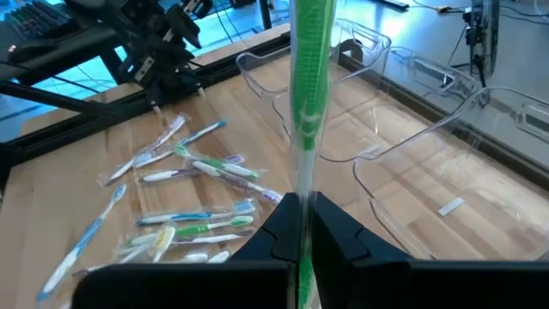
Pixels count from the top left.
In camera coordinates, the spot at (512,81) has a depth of 186.7 cm.
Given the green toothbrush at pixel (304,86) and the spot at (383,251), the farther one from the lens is the green toothbrush at pixel (304,86).
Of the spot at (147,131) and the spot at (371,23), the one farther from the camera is the spot at (371,23).
